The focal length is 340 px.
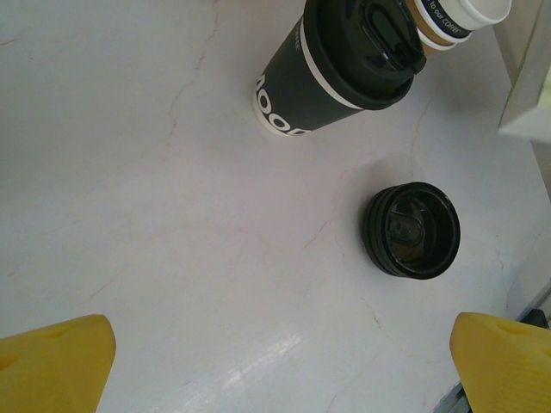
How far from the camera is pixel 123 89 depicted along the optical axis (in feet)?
0.799

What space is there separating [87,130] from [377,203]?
0.798ft

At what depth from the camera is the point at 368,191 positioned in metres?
0.348

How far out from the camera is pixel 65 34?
0.753 feet

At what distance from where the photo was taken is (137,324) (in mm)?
226

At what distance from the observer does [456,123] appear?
0.447 metres

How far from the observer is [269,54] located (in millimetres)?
311

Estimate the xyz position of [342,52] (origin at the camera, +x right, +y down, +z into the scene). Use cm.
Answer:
(3.8, -8.8, 19.2)

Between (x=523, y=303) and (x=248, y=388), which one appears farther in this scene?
(x=523, y=303)

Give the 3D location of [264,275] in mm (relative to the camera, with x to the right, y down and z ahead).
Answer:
(-9, 57, 277)

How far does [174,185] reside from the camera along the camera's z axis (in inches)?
9.91

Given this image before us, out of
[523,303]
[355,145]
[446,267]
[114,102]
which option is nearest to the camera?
[114,102]

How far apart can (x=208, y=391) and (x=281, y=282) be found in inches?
3.82

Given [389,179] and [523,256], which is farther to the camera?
[523,256]

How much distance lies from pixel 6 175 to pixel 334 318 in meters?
0.268

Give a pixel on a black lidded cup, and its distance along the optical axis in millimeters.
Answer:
[336,68], 196 millimeters

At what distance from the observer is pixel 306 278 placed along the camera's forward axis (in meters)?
0.297

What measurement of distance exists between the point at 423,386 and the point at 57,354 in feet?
1.228
